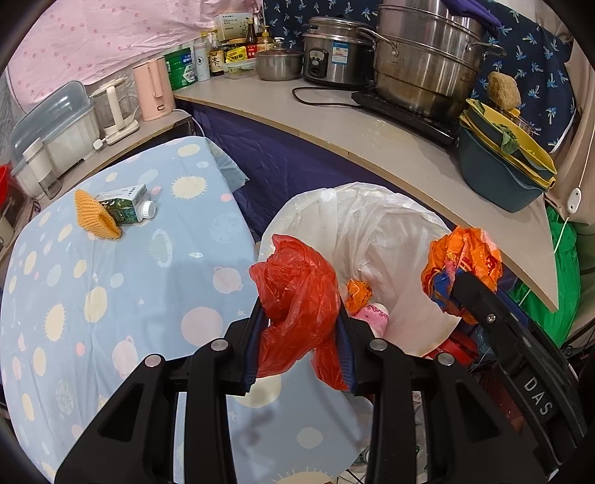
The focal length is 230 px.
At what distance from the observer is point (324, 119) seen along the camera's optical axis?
0.45m

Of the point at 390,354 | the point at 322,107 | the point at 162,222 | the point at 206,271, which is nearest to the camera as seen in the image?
the point at 390,354

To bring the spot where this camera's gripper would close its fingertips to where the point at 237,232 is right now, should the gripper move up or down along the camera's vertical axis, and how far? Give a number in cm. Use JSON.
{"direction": "up", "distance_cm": 4.8}

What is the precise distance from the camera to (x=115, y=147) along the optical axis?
53.8 centimetres

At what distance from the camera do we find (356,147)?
0.38 meters

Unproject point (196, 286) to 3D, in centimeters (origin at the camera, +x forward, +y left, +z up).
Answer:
(25.0, 12.1, -5.3)

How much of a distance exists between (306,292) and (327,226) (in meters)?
0.26

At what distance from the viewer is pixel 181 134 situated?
662 mm

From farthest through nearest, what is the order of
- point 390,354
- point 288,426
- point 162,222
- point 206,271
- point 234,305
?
point 162,222, point 206,271, point 234,305, point 288,426, point 390,354

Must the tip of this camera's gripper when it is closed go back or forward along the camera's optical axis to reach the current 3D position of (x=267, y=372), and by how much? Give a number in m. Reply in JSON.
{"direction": "back", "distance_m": 0.032}

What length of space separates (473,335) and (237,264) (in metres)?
0.69

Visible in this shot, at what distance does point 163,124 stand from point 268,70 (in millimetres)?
416

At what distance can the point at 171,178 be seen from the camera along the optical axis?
364mm

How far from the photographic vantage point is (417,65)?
328 mm

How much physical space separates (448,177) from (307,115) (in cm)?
33.1

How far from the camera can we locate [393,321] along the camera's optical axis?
0.37m

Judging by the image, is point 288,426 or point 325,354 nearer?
point 325,354

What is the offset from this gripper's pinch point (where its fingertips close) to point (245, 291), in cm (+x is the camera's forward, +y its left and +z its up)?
(12.3, 6.0, -2.2)

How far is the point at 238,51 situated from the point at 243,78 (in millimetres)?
213

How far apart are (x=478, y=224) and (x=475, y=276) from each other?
25.2 centimetres

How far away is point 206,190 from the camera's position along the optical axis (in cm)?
35.3

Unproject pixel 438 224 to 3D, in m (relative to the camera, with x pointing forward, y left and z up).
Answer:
(0.278, -0.196, 0.024)

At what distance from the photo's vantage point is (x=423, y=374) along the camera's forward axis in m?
0.06

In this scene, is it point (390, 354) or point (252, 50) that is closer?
point (390, 354)

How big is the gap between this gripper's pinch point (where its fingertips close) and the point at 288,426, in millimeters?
146

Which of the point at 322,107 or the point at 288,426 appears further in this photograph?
the point at 322,107

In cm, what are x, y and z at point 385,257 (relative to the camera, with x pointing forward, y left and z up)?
(37.6, -15.0, -2.7)
